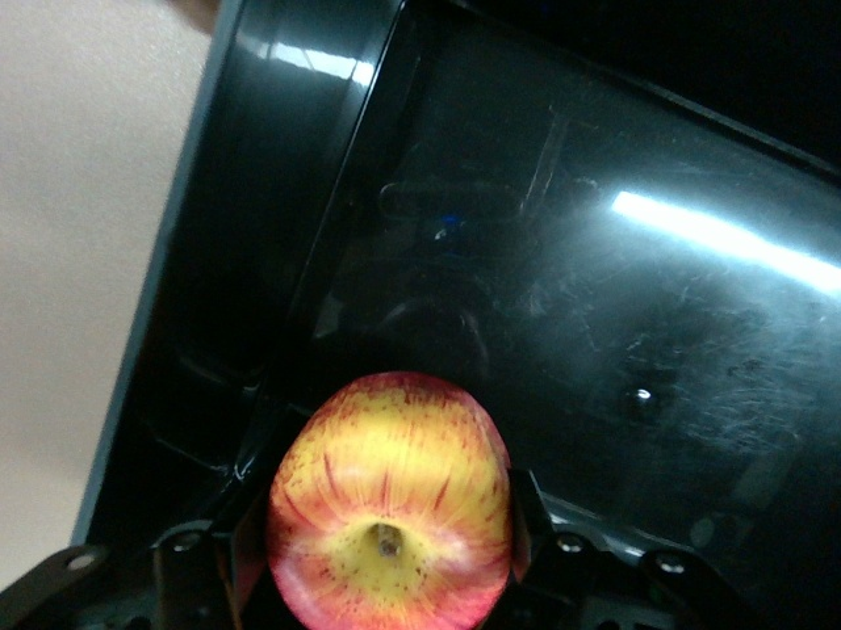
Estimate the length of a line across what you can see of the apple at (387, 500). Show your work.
True span ≈ 6.4 cm
Endpoints: (270, 500), (509, 500)
Span in the image = 509 − 270 = 239 px
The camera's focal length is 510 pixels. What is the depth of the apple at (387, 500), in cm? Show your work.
Depth = focal length × true span ÷ span in the image = 510 × 6.4 ÷ 239 = 13.7 cm
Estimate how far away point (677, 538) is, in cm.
22.0
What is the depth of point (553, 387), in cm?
21.0
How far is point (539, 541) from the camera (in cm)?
12.0
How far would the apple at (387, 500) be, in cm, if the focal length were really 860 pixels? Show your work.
Depth = focal length × true span ÷ span in the image = 860 × 6.4 ÷ 239 = 23.0 cm
